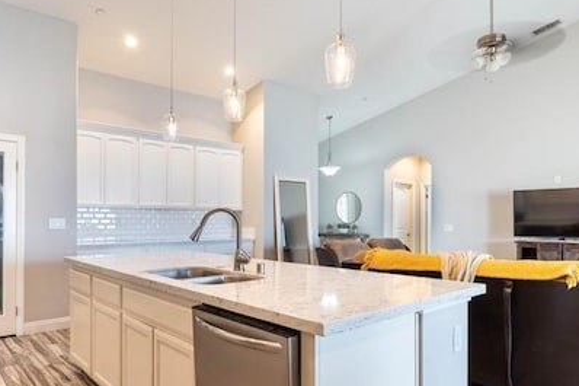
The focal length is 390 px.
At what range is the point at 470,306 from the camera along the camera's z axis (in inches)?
104

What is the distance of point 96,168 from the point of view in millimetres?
4790

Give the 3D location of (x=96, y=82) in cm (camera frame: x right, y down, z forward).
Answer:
(-259, -147, 529)

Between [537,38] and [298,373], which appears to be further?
[537,38]

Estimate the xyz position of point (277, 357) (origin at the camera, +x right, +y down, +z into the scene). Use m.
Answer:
(-0.04, 0.54, 1.25)

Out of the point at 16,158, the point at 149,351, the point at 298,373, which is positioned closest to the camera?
the point at 298,373

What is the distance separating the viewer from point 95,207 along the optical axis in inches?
195

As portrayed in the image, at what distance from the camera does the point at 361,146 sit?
8.68 metres

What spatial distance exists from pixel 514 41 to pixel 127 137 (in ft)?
19.5

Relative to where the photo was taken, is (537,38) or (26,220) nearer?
(26,220)

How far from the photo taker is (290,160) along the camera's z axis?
6.26 metres

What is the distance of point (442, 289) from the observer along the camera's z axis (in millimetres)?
1767

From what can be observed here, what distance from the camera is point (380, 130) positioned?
8327mm

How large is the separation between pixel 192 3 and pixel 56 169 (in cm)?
230

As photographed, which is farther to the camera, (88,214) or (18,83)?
(88,214)

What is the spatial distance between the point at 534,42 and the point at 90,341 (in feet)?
23.5

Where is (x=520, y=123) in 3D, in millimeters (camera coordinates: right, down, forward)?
(3678, -1093, 6575)

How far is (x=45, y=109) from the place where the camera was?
4158 mm

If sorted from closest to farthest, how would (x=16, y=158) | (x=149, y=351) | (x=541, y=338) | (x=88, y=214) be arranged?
(x=149, y=351) < (x=541, y=338) < (x=16, y=158) < (x=88, y=214)

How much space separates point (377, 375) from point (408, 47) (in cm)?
544

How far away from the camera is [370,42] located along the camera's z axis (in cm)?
560

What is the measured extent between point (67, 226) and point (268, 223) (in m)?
2.72

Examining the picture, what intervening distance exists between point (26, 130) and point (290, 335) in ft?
13.3
